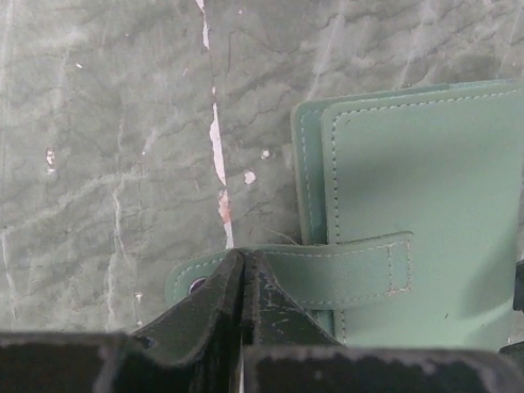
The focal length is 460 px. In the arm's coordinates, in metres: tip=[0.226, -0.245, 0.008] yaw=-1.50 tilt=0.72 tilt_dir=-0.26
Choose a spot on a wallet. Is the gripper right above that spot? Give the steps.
Wallet: at (396, 274)
Spot straight below the gripper: (243, 254)
Offset right in the picture ≈ 0.045 m
Offset up in the picture ≈ -0.003 m
Picture right, in the arm's axes = (cos(yaw), sin(yaw)) = (cos(-1.50), sin(-1.50)) = (0.071, -0.997)
Picture up, in the arm's axes = (-sin(yaw), cos(yaw)) = (0.997, 0.071)
Move = offset right · picture right + offset up · picture up = 0.045 · (0.071, -0.997) + (-0.003) · (0.997, 0.071) = (0.000, -0.045) m
New position = tip + move = (0.226, -0.245) + (0.000, -0.045) = (0.226, -0.290) m
Distance to move = √(0.000² + (-0.045)²) = 0.045 m
Lined up (within 0.02 m)? 0.045 ≥ 0.02, so no
